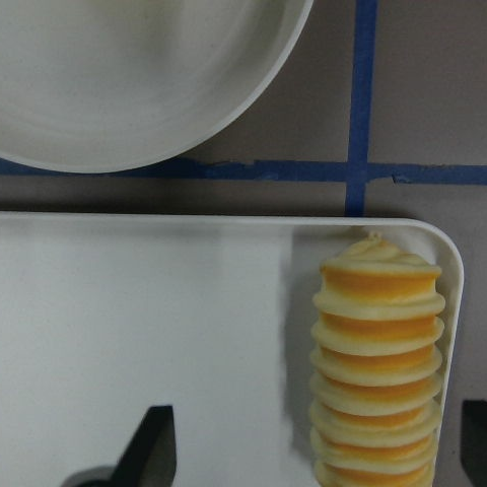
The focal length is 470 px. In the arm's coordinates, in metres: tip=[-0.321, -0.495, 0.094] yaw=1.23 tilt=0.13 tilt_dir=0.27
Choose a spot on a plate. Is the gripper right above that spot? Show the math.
Plate: at (69, 85)
Going straight down, the gripper lands at: (288, 313)
Gap right in the image ≈ -0.098 m
Gap up in the image ≈ 0.117 m
Image right, in the arm's axes = (cos(yaw), sin(yaw)) = (cos(1.23), sin(1.23)) = (0.334, 0.942)
Image up, in the arm's axes = (-sin(yaw), cos(yaw)) = (-0.942, 0.334)
Move = gap right * image right + gap up * image up = -0.098 * (0.334, 0.942) + 0.117 * (-0.942, 0.334) = (-0.143, -0.053) m
Target = tip + move = (-0.321, -0.495) + (-0.143, -0.053) = (-0.464, -0.548) m
Length of the move = sqrt((-0.143)^2 + (-0.053)^2) = 0.153 m
Lined up (within 0.02 m)? 0.153 >= 0.02, so no
